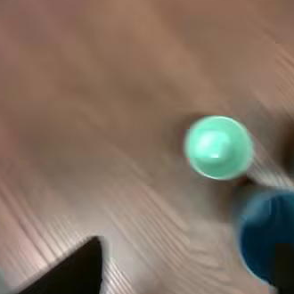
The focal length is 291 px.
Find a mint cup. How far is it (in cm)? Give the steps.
Location: (217, 147)
Endpoints: (219, 115), (219, 179)
Size in the image = 179 - 115 = 64 px
True size ≈ 8.2 cm
Depth = focal length × true size / size in the image = 291 × 8.2 / 64 = 37.3 cm
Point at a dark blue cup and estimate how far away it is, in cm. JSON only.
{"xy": [288, 236], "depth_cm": 33.1}
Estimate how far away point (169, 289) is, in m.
0.430
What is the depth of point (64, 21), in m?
0.434
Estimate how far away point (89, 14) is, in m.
0.434
